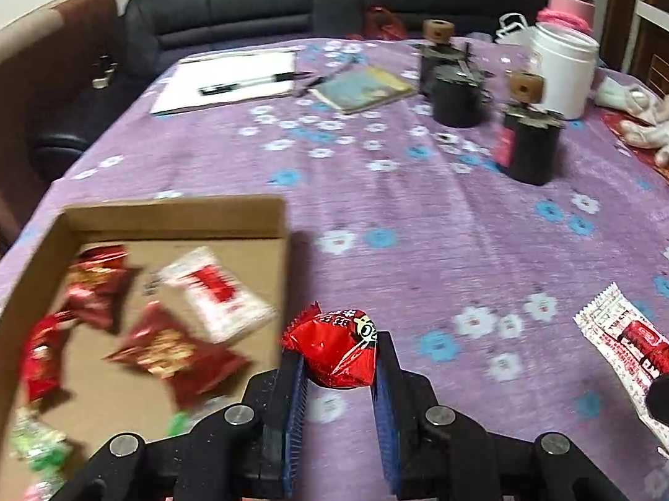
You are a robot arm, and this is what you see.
A grasp on the red bar packet seen at 336,344 requires a jaw opening of about 28 millimeters.
Straight-line distance, the brown cardboard box seen at 109,400 to the red bar packet seen at 336,344: 171 millimeters.
In this image, the depth of the red bar packet seen at 336,344 is roughly 111 millimeters.
